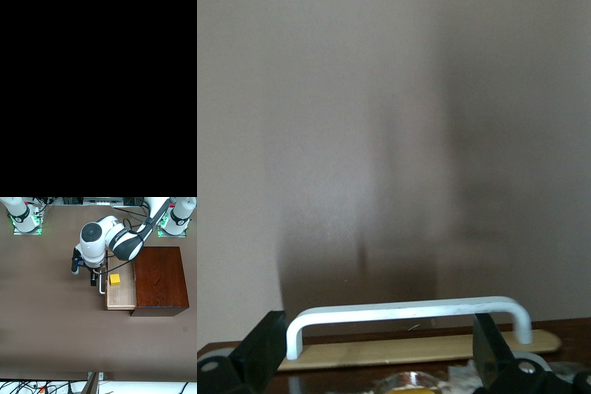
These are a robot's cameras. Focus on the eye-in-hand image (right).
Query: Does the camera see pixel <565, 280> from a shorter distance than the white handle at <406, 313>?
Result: no
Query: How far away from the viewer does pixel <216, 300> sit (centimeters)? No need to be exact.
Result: 36 cm
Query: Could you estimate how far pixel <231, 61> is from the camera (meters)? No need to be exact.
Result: 0.34 m
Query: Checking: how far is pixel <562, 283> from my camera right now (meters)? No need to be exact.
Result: 0.36 m
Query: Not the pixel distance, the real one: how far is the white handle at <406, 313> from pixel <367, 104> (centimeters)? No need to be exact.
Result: 22 cm
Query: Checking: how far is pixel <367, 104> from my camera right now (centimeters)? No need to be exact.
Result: 34 cm
